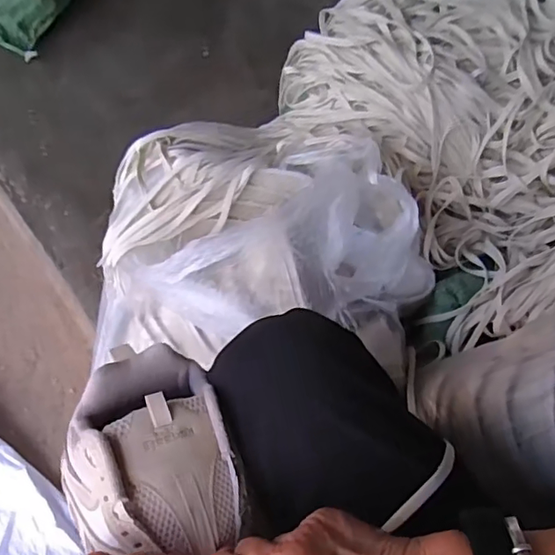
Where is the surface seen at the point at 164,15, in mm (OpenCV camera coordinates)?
(-213, -494, 1187)

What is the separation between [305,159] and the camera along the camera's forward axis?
2.044 feet

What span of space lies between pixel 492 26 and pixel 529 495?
509mm

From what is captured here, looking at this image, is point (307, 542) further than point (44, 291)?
No

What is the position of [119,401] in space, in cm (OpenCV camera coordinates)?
(-10.9, 8.8, 37.0)

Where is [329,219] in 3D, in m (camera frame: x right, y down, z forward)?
(0.055, -0.055, 0.562)

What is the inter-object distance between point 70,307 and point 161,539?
0.652m

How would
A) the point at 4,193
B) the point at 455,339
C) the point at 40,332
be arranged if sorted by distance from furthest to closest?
the point at 4,193, the point at 40,332, the point at 455,339

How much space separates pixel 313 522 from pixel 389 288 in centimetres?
37.8

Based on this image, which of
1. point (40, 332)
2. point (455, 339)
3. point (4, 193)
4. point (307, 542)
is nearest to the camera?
point (307, 542)

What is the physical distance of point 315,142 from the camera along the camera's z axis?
2.120 ft

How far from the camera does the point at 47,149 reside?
1.038m

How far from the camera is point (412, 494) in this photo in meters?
0.307

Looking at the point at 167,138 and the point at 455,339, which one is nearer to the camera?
the point at 455,339

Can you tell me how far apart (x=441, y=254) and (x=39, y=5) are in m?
0.869

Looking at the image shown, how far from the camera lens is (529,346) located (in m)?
0.463

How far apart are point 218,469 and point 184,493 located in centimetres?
2.8

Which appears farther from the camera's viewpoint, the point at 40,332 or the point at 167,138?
the point at 40,332

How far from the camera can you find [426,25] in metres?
0.652

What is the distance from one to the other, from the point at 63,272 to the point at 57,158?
0.730 ft

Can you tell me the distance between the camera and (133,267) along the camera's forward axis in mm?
623

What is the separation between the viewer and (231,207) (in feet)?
2.165

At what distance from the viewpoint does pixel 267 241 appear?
0.579 m
